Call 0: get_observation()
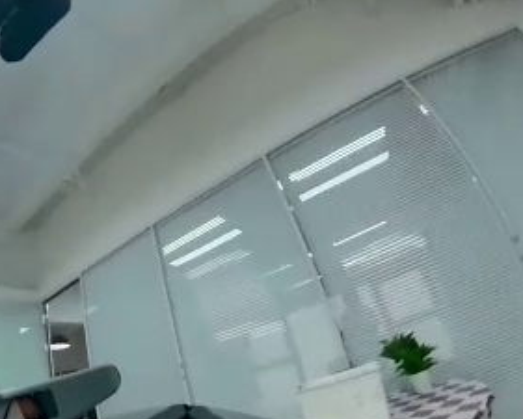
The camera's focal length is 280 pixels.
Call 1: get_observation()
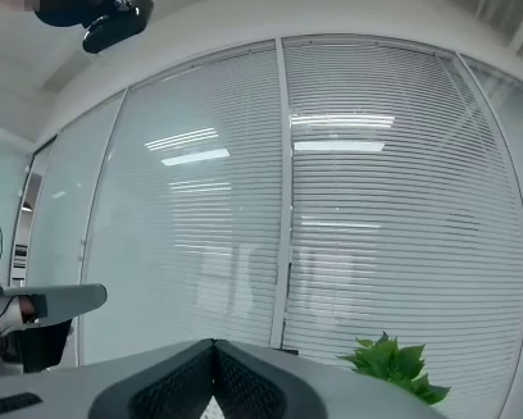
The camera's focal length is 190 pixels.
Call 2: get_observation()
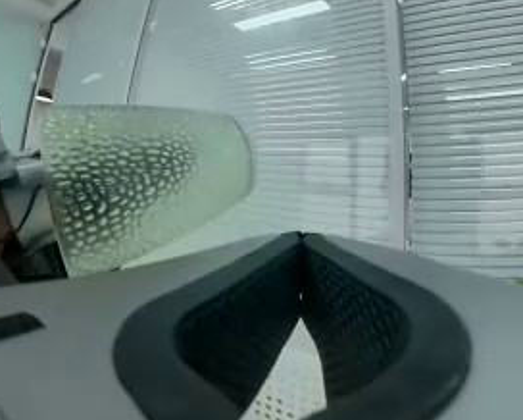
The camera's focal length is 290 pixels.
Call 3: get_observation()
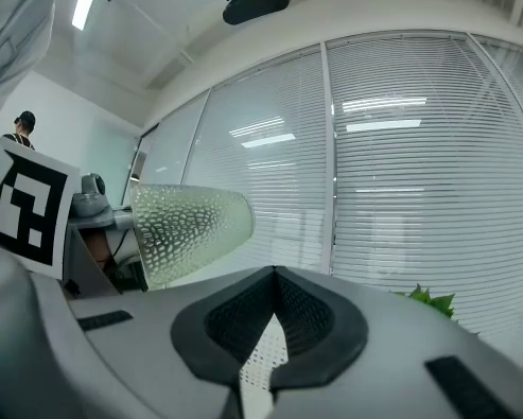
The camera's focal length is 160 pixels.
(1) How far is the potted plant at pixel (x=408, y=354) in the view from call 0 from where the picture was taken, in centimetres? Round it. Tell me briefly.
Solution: I'd estimate 113 cm.
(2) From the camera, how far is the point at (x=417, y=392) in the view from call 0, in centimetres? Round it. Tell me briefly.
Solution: It's 109 cm away.
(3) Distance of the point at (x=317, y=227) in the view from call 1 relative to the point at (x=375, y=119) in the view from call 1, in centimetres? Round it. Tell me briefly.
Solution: Looks like 51 cm.
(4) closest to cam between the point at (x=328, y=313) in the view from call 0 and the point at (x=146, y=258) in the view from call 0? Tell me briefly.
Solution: The point at (x=328, y=313) in the view from call 0 is the nearer one.
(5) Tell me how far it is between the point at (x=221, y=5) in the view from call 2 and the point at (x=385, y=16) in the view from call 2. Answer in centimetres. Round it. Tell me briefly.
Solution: roughly 61 cm
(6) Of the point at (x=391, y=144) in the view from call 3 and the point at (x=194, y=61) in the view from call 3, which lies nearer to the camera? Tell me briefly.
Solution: It's the point at (x=391, y=144) in the view from call 3.
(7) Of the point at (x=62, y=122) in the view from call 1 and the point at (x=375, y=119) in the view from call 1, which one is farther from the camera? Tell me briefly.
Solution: The point at (x=62, y=122) in the view from call 1 is farther.
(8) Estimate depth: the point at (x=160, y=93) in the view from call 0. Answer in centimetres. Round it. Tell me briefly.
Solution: The point at (x=160, y=93) in the view from call 0 sits about 268 cm away.
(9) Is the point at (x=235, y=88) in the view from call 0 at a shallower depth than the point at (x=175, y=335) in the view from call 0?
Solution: No
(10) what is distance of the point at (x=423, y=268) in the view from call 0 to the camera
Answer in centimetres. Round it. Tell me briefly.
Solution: About 146 cm from the camera.
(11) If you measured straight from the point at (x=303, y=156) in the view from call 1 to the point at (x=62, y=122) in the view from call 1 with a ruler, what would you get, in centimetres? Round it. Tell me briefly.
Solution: I get 248 cm.
